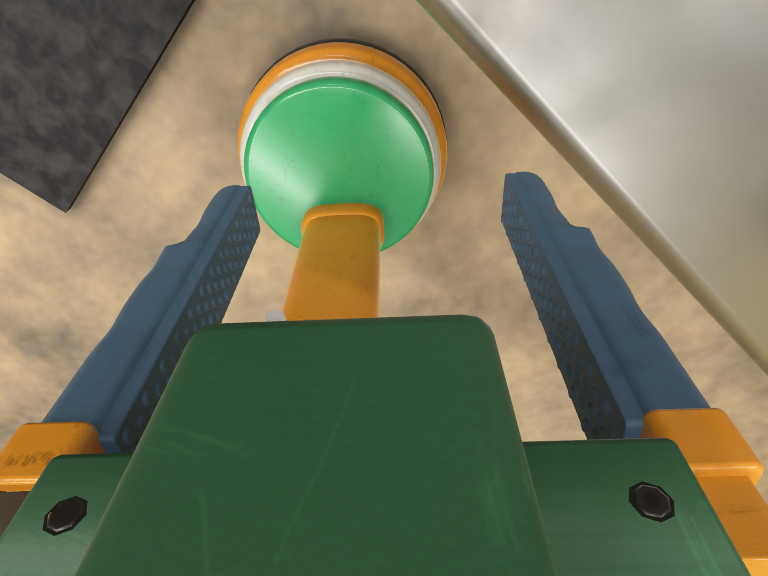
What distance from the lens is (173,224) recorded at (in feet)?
3.967

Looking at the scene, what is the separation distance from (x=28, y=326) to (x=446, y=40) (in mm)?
1318

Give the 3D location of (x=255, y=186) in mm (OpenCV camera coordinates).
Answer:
(-239, -189, 937)

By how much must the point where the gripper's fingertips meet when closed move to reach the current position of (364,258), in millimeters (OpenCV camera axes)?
(-30, -19, 646)

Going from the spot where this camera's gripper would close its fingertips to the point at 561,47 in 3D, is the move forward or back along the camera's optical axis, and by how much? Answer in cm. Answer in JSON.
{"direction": "forward", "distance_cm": 10.7}

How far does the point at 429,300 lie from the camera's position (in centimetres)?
133.9

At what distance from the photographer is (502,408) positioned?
4.1 centimetres

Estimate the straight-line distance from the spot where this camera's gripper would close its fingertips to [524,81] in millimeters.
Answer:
168

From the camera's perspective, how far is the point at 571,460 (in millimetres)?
61

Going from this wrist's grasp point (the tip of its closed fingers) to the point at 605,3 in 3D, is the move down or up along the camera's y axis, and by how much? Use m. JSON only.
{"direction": "up", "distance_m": 0.119}

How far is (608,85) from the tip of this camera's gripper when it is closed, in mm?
195

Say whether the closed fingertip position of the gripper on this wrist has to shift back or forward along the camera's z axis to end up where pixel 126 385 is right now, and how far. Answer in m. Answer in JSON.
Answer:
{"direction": "back", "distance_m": 0.075}

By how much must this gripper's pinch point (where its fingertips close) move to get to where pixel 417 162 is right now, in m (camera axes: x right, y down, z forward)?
(0.062, -0.198, 0.743)

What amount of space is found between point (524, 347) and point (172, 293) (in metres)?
1.406

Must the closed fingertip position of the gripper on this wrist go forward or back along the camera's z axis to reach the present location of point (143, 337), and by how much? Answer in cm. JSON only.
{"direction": "back", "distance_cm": 6.6}

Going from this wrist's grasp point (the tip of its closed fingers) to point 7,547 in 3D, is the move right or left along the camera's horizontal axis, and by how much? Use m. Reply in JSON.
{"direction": "left", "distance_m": 0.040}

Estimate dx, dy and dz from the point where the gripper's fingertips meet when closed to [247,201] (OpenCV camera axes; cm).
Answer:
(-4.1, 0.1, -0.8)

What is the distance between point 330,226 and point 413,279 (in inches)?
17.54

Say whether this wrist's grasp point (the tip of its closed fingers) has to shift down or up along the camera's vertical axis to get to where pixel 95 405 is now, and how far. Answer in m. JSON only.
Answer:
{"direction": "down", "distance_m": 0.048}

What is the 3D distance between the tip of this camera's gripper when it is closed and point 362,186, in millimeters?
788
